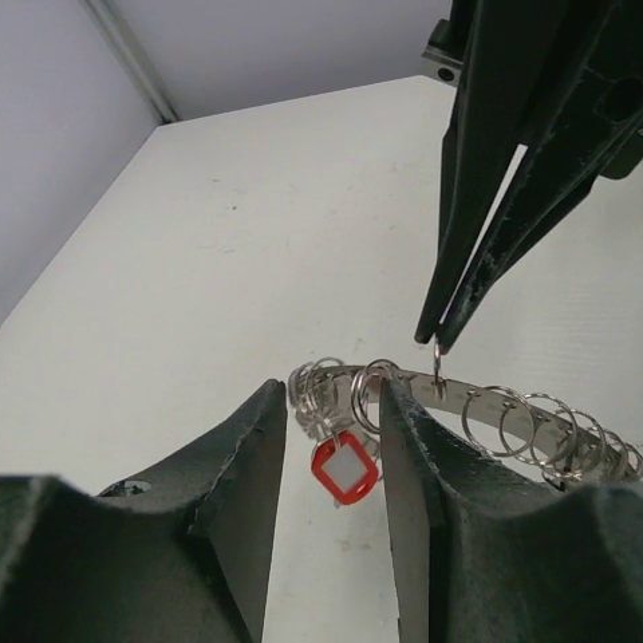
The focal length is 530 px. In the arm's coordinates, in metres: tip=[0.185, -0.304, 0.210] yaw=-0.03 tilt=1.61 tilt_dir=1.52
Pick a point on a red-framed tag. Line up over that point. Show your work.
Red-framed tag: pixel (346, 469)
Where the gripper would land: (457, 583)
Gap right in the picture ≈ -0.016 m
Gap up in the picture ≈ 0.006 m
Picture right, in the arm's axes = (cos(yaw), sin(yaw)) = (cos(-0.03), sin(-0.03)) = (1.000, -0.030)
Picture up, in the arm's axes = (-sin(yaw), cos(yaw)) = (0.030, 1.000)
Move = gap right × picture right + gap up × picture up = -0.016 × (1.000, -0.030) + 0.006 × (0.030, 1.000) = (-0.016, 0.006) m
New position = tip + move = (0.185, -0.304) + (-0.016, 0.006) = (0.169, -0.298) m
Length of the move = √((-0.016)² + 0.006²) = 0.017 m
Lined up already (within 0.02 m)? 0.017 < 0.02, so yes
